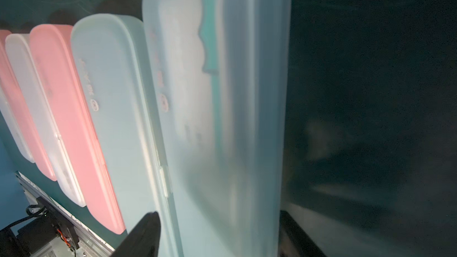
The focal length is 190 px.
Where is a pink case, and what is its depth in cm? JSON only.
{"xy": [50, 36], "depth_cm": 15.5}
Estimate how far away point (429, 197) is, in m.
0.072
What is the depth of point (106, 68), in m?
0.127
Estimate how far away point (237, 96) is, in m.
0.071
